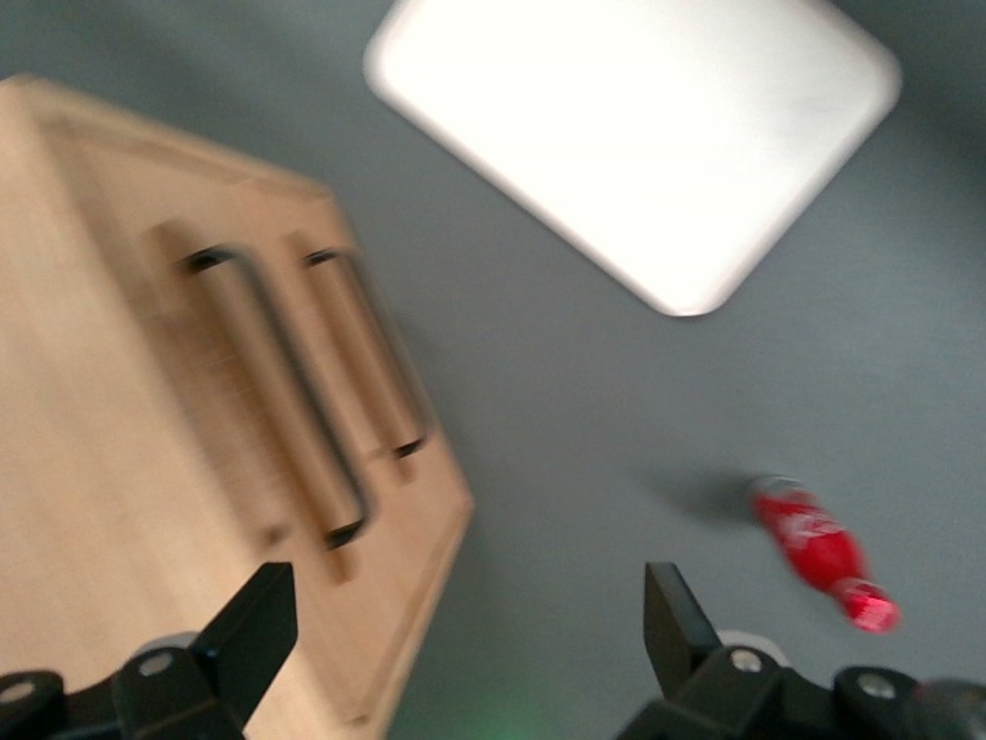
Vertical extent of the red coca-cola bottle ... 18.0 centimeters.
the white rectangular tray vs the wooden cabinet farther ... The white rectangular tray.
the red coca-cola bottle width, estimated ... 5.0 centimeters.
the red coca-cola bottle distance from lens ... 46.5 centimeters.
